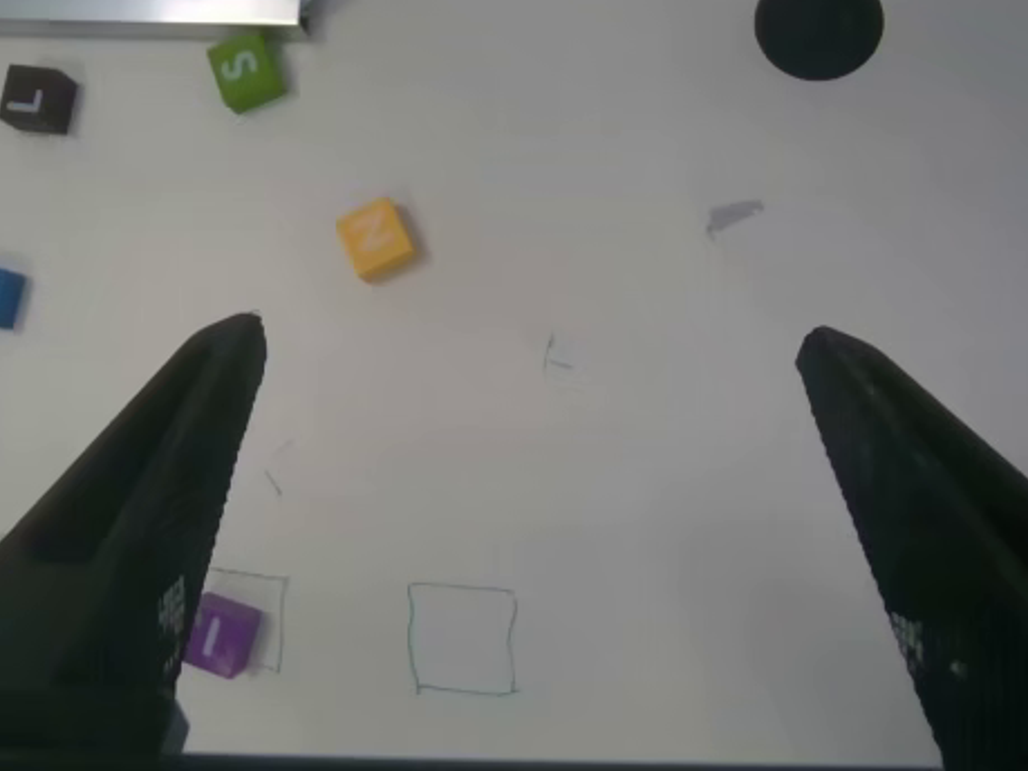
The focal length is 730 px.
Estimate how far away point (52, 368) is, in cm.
36.7
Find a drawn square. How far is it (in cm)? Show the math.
Position in the image: (462, 615)
Opposite edges: (462, 586), (462, 691)
Size in the image = 691 - 586 = 105 px
Physical size ≈ 4.7 cm
Depth = focal length * physical size / size in the image = 730 * 4.7 / 105 = 32.7 cm
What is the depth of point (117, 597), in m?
0.078
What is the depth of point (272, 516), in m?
0.348
